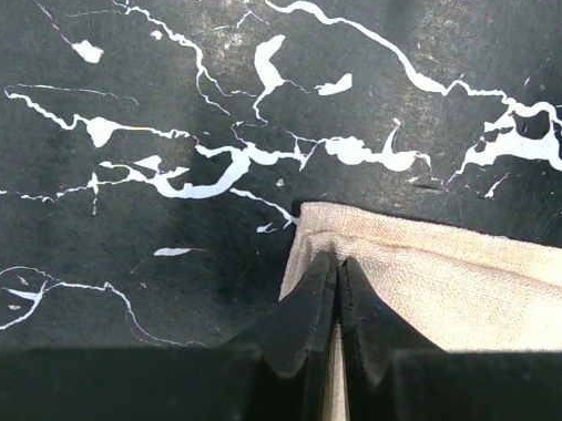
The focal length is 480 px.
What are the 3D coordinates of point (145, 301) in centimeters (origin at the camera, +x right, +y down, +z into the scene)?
(-4.0, 2.7, 15.0)

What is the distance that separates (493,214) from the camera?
0.154 m

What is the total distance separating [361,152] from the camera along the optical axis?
146 millimetres

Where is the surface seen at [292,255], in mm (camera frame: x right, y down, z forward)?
(4, 14, 151)

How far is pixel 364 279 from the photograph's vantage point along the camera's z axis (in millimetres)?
115

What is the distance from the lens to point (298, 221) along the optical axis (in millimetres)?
149

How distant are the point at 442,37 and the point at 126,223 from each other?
10.9 centimetres

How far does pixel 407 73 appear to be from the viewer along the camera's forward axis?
14.2 centimetres

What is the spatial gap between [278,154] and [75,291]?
7.1 cm

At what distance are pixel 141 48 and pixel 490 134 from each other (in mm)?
108

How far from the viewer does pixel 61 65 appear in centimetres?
13.5

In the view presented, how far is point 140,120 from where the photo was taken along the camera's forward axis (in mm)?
139

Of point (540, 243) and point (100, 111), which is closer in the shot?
point (100, 111)

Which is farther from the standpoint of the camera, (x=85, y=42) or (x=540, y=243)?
(x=540, y=243)

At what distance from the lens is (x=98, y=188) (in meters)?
0.142

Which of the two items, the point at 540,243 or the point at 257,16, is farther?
the point at 540,243

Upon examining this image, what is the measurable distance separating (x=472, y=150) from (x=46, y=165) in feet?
0.415

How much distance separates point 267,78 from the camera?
13.9 cm

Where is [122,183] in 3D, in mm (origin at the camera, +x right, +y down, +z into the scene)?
(-44, -8, 142)

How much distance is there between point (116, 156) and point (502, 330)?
135mm

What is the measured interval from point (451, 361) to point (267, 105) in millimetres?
117
